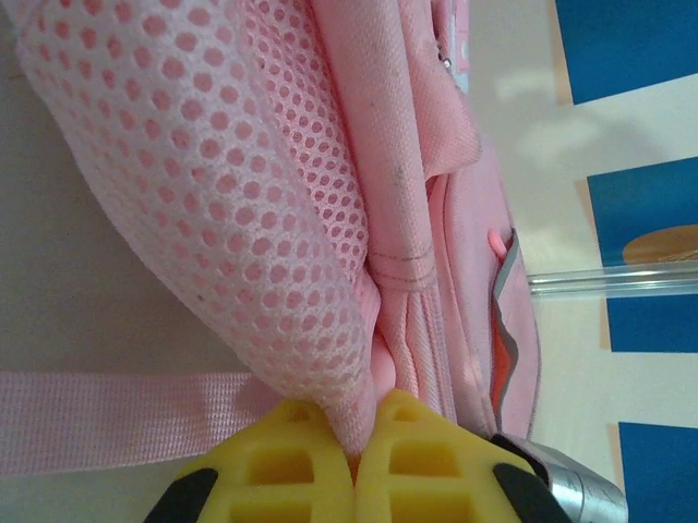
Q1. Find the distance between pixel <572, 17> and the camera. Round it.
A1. About 39 cm.

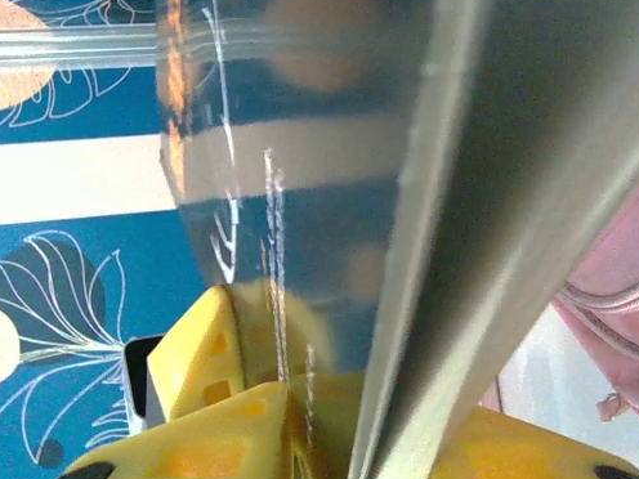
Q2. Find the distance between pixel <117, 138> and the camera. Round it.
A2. About 70 cm.

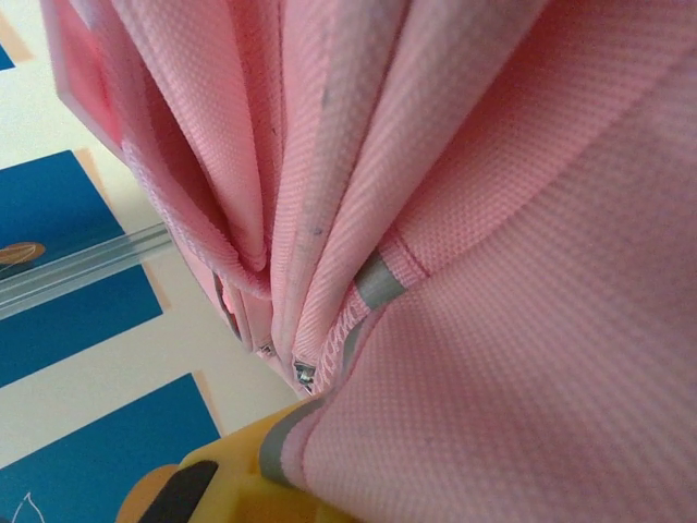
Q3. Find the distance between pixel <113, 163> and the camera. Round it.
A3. About 53 cm.

